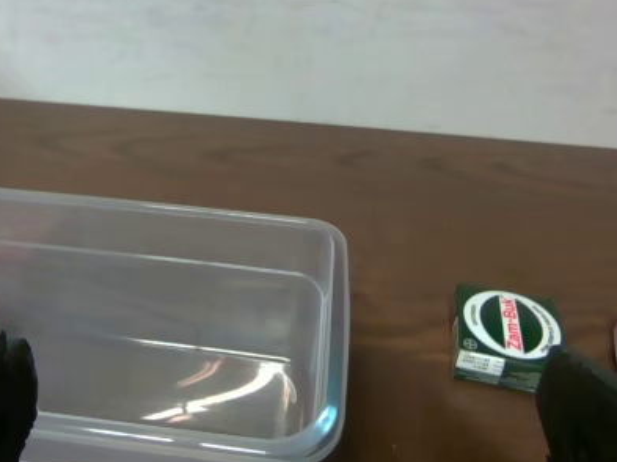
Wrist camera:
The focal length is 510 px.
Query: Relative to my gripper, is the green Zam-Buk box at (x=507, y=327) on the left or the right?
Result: Right.
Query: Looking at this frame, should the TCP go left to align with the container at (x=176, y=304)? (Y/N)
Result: Y.
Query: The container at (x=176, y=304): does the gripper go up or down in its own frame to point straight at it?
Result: Down.
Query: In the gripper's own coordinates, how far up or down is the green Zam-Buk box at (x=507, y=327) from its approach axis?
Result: Down 124 mm.
